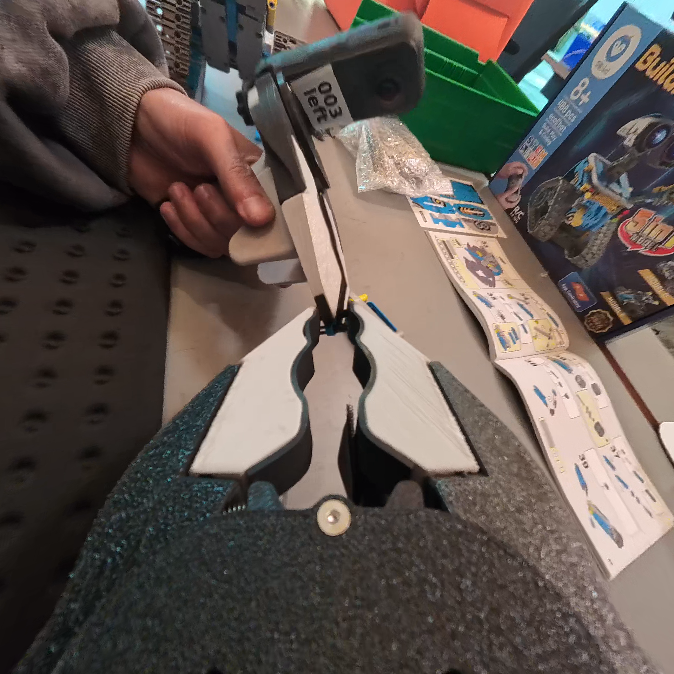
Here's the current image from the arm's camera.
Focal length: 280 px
Q: i need the depth for the spot at pixel (488, 210)
Round it. Reply in plain English.
A: I'd estimate 46 centimetres.
Q: which is nearer, the spot at pixel (580, 37) or the spot at pixel (584, 140)
Reply in plain English.
A: The closer one is the spot at pixel (584, 140).
Q: Ranking the spot at pixel (543, 76) and the spot at pixel (299, 181) by distance from the camera, which comes out farther? Reply in plain English.
A: The spot at pixel (543, 76) sits farther back.
Q: Camera distance of the spot at pixel (455, 319)? Round it. Reply in plain English.
A: I'd estimate 31 centimetres.
Q: Please estimate how far the spot at pixel (354, 192) lies from the spot at pixel (580, 37). Round it. Reply in plain English.
A: That's roughly 241 centimetres.
Q: In three-dimensional space, how far apart are the spot at pixel (584, 140) and the spot at pixel (488, 210)? Round it. Reply in plain English.
A: I'd say 13 centimetres.
